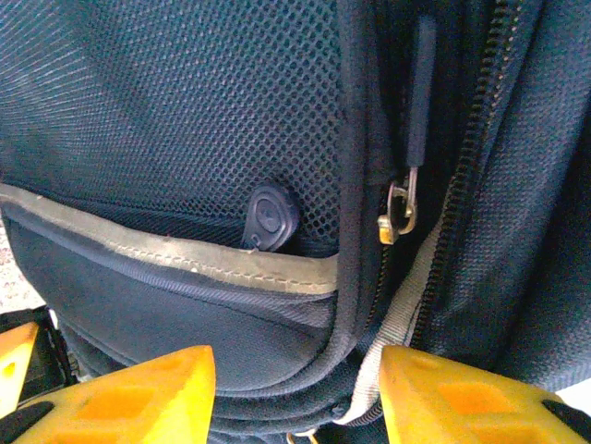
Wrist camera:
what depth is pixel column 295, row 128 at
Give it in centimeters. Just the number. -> 7.8
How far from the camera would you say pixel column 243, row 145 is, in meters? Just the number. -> 0.089
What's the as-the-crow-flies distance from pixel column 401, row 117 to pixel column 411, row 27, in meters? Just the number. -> 0.017
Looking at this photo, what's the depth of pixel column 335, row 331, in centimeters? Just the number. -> 8.8
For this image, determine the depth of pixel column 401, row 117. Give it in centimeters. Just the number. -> 7.5
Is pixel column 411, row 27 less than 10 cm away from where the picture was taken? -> Yes.
